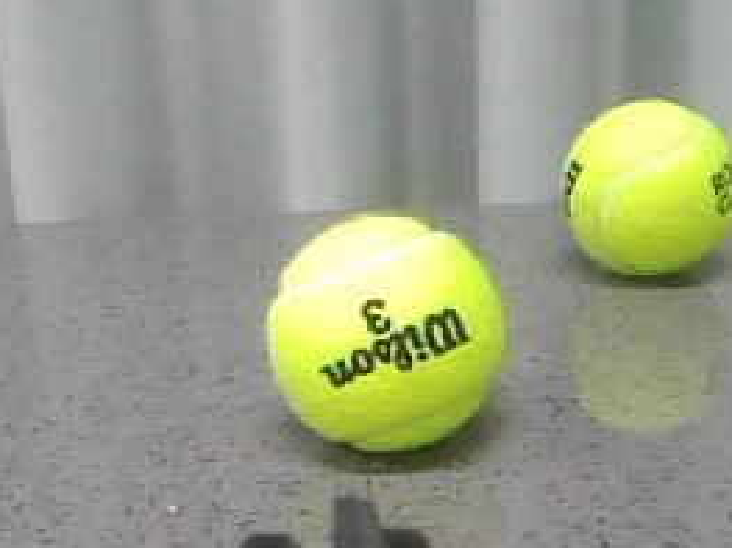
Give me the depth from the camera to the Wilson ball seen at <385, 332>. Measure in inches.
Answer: It's roughly 14.3 in from the lens.
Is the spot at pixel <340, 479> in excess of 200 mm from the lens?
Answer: Yes
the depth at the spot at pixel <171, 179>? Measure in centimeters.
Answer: Maybe 69.6 cm.
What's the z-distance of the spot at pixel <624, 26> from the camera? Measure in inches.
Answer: It's roughly 26.5 in from the lens.
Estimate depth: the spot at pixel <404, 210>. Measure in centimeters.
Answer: 68.0 cm, roughly.
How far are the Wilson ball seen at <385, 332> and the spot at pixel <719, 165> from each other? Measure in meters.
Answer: About 0.207 m.
